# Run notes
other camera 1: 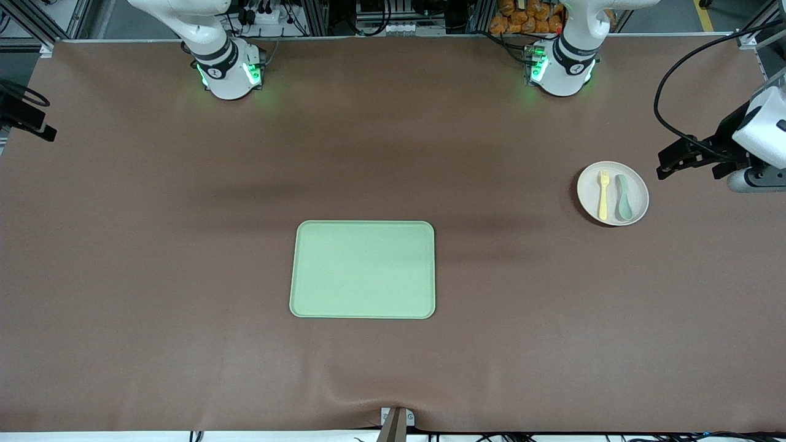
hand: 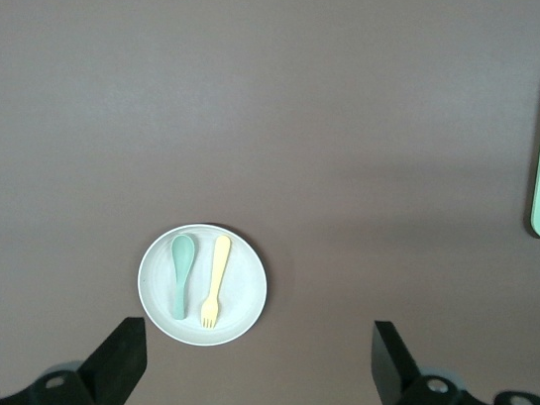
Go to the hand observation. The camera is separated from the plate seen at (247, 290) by 24.0 inches.
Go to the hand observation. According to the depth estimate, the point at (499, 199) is 22.5 inches from the camera.
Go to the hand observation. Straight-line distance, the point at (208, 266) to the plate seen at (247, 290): 2.8 inches.
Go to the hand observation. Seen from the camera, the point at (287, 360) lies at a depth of 24.8 inches.
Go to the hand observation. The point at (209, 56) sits 21.8 inches from the camera.
